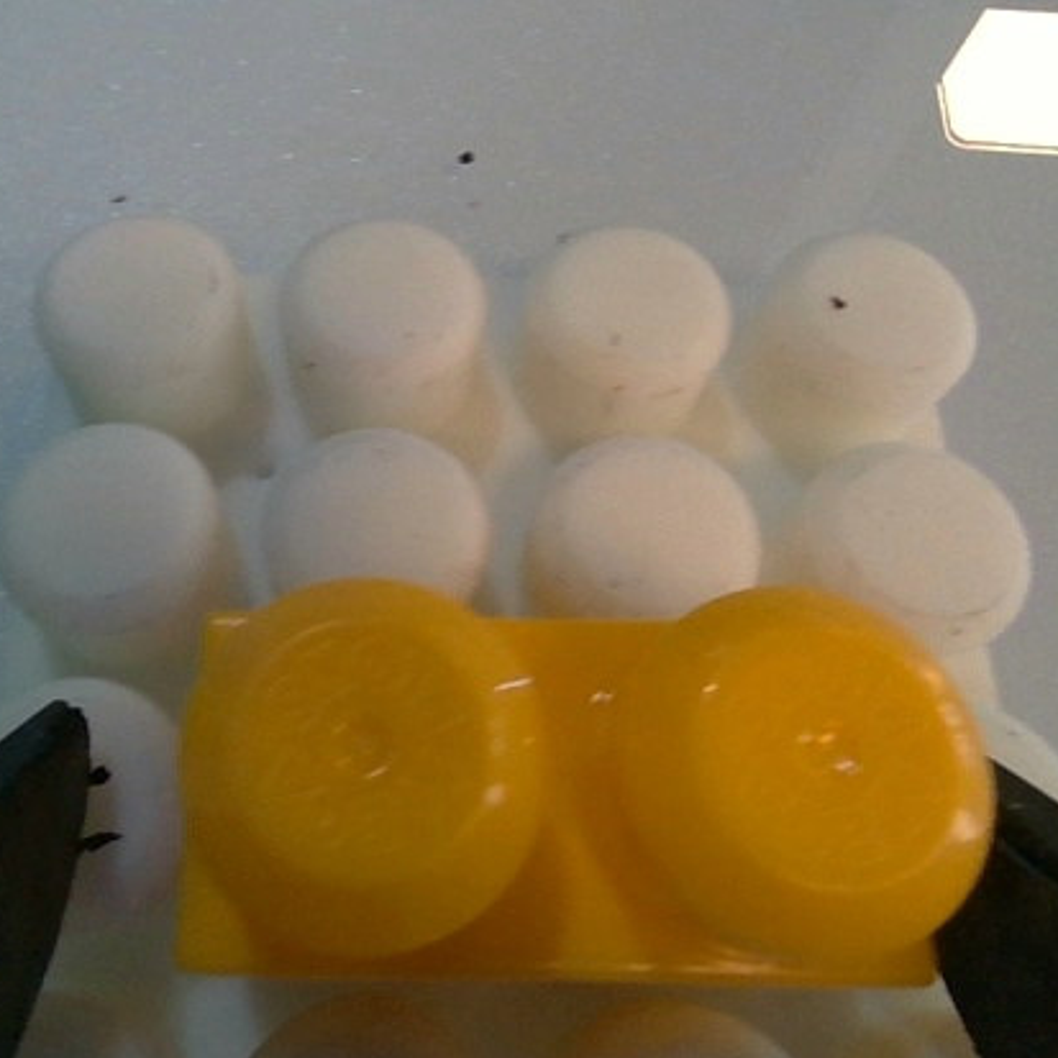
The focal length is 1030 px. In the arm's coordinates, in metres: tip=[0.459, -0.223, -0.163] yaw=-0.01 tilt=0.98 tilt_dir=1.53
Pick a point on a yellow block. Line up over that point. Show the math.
Yellow block: at (572, 790)
Where the gripper would land: (478, 758)
Offset right in the picture ≈ 0.005 m
Offset up in the picture ≈ -0.006 m
Picture right, in the arm's axes = (cos(yaw), sin(yaw)) = (cos(-0.01), sin(-0.01)) = (1.000, -0.010)
Picture up, in the arm's axes = (-sin(yaw), cos(yaw)) = (0.010, 1.000)
Move = offset right × picture right + offset up × picture up = 0.005 × (1.000, -0.010) + (-0.006) × (0.010, 1.000) = (0.005, -0.006) m
Goal = tip + move = (0.459, -0.223) + (0.005, -0.006) = (0.464, -0.229) m
Distance to move = √(0.005² + (-0.006)²) = 0.008 m
Already lined up (within 0.02 m)? 0.008 < 0.02, so yes
